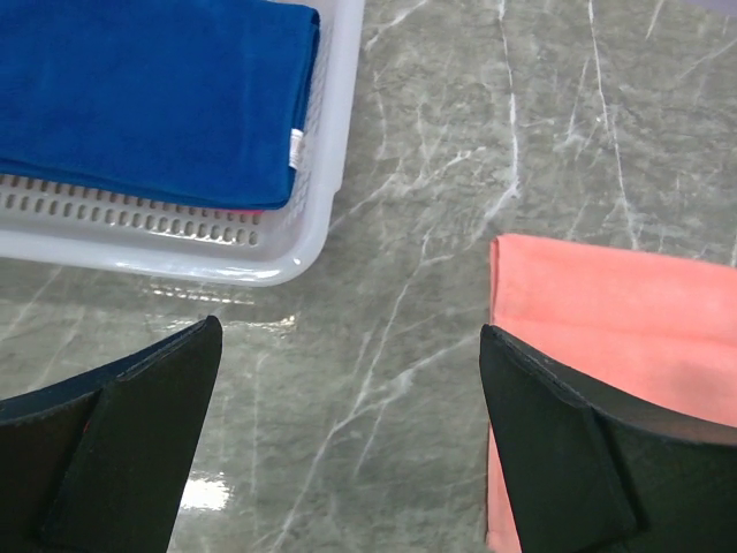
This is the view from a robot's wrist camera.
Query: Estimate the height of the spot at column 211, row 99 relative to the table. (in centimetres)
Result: around 6.1 cm
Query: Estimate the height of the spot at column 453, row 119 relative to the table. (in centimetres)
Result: around 0.0 cm
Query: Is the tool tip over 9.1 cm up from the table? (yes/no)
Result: yes
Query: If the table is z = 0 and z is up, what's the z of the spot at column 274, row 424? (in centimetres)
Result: around 0.0 cm
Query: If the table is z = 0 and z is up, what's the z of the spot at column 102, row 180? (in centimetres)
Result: around 4.8 cm
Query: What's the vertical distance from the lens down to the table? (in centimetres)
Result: around 34.8 cm
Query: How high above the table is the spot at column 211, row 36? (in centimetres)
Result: around 6.3 cm
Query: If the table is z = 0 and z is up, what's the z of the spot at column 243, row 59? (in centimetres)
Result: around 6.7 cm
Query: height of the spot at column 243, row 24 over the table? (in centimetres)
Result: around 6.9 cm
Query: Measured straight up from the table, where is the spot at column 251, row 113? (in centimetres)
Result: around 6.7 cm
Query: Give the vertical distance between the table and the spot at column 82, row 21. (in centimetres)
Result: around 6.1 cm
